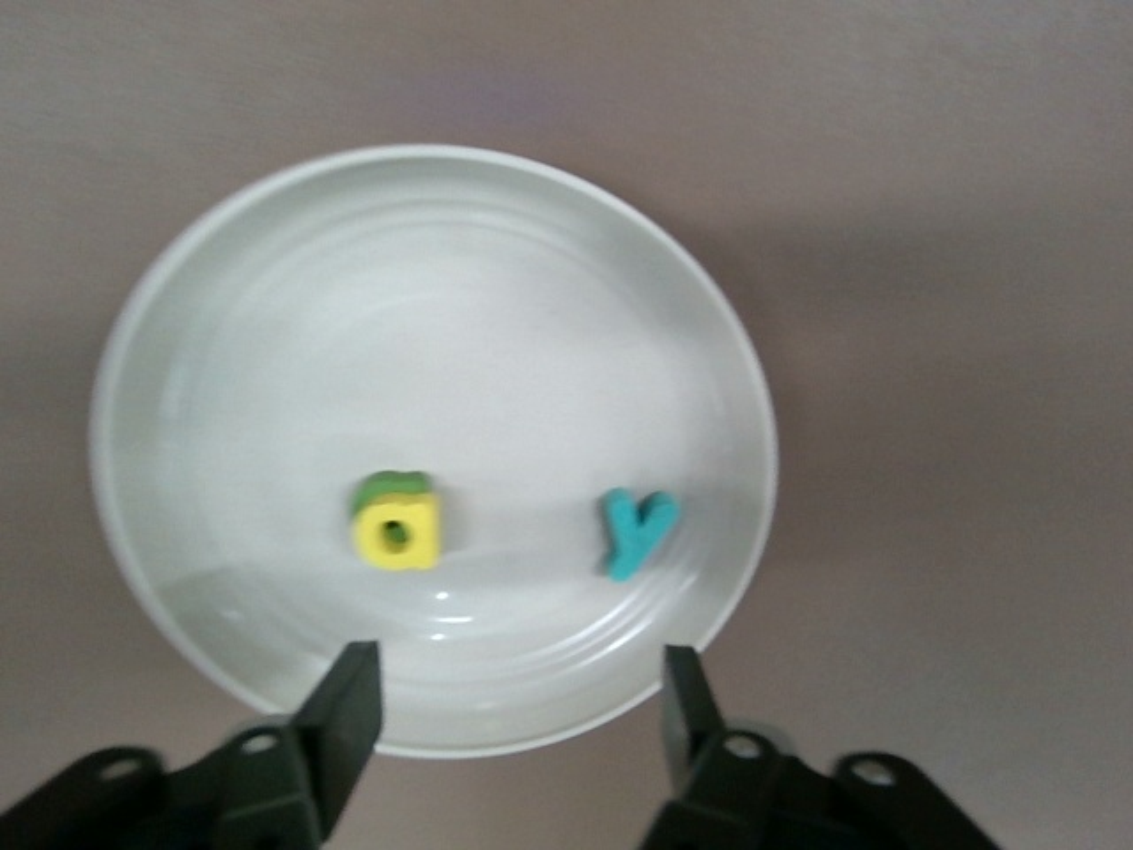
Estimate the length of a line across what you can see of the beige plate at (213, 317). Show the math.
Real size ≈ 19.8 cm
Opposite edges: (110, 338), (759, 560)
Size in pixels = √((759 − 110)² + (560 − 338)²) = 686 px
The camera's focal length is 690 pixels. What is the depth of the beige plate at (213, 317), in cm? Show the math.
Distance = focal length × real size / size in pixels = 690 × 19.8 / 686 = 19.9 cm
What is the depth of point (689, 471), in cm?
22.6
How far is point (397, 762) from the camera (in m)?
0.271
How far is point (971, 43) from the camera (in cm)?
19.5
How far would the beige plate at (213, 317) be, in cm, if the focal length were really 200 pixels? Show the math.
Distance = focal length × real size / size in pixels = 200 × 19.8 / 686 = 5.8 cm
